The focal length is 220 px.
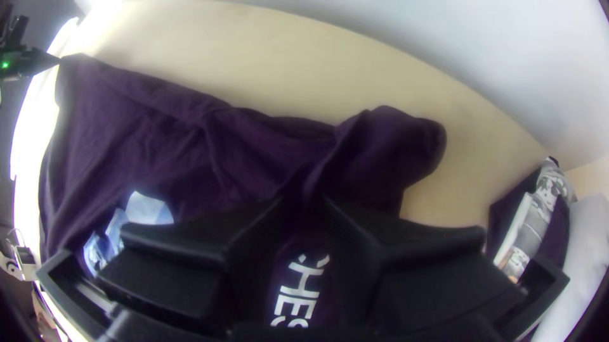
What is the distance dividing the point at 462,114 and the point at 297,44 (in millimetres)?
200

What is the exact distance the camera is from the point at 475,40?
220 mm

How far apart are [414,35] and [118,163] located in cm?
42.7

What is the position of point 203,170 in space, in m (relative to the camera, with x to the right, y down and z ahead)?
(-0.081, 0.020, 0.159)

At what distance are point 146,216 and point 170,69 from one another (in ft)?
0.533

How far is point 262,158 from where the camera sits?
157 mm

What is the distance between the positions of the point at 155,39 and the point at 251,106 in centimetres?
19.7

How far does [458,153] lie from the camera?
0.602ft

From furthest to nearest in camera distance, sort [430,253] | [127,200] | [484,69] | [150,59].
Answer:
[484,69], [150,59], [127,200], [430,253]

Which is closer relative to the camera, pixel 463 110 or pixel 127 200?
pixel 127 200

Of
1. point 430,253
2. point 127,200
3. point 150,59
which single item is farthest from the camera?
point 150,59

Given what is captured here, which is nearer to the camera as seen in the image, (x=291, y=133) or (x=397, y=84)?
(x=291, y=133)

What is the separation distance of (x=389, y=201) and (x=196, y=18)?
12.10 inches

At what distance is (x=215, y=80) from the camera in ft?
0.664

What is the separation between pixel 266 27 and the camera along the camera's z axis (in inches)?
8.76

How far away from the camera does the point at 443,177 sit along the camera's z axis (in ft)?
0.581

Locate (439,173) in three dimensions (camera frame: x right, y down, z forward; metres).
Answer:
(0.128, 0.027, 0.178)

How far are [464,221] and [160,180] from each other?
287 millimetres

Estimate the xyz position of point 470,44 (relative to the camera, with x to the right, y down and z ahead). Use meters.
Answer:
(0.249, -0.153, 0.231)

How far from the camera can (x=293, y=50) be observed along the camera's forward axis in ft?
0.697

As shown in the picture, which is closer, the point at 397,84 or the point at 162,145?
the point at 162,145

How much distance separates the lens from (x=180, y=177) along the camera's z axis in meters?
0.156

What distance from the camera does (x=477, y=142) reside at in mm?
187
